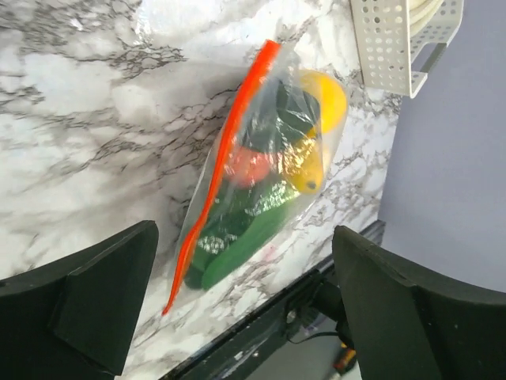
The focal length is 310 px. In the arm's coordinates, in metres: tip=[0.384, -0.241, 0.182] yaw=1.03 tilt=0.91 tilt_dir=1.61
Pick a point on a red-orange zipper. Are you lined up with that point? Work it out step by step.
Red-orange zipper: pixel (239, 108)
Spot straight below the gripper: (97, 159)
Error right in the picture ≈ 0.050 m
Error up in the picture ≈ 0.046 m
Picture right, in the arm's axes = (cos(yaw), sin(yaw)) = (cos(1.03), sin(1.03)) = (0.515, 0.857)
Picture up, in the arm's axes = (-sin(yaw), cos(yaw)) = (-0.857, 0.515)
Move = error right * picture right + error up * picture up = 0.050 * (0.515, 0.857) + 0.046 * (-0.857, 0.515) = (-0.014, 0.067) m
New position = tip + move = (0.384, -0.241) + (-0.014, 0.067) = (0.370, -0.174) m
Length of the move = sqrt((-0.014)^2 + 0.067^2) = 0.068 m
Lined up (within 0.02 m)? 0.068 >= 0.02, so no
